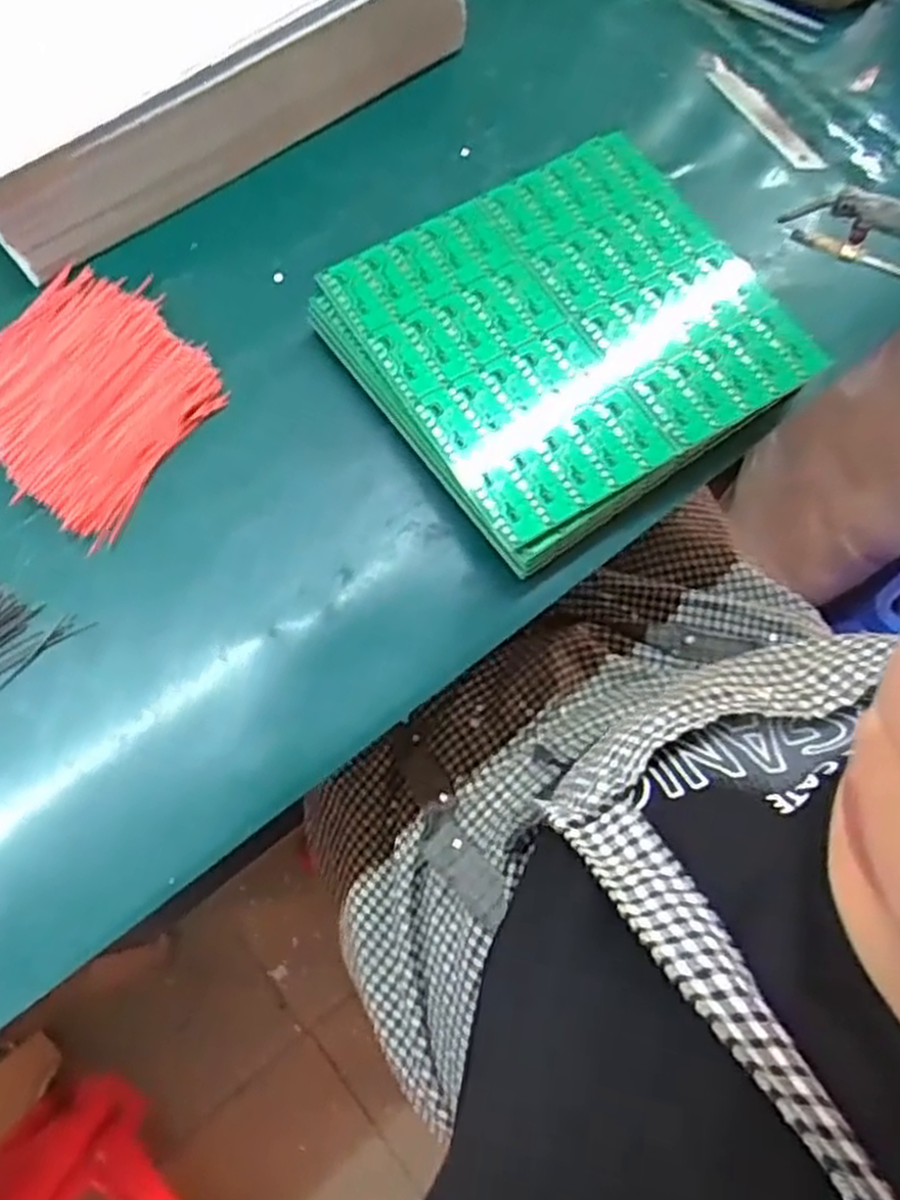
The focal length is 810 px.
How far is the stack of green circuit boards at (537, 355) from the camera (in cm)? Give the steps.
Edge pixels: (404, 442), (710, 229)
True size ≈ 20.9 cm
Apparent size = √((710 − 404)² + (442 − 229)²) = 373 px
Distance = focal length × true size ÷ apparent size = 810 × 20.9 ÷ 373 = 45.4 cm
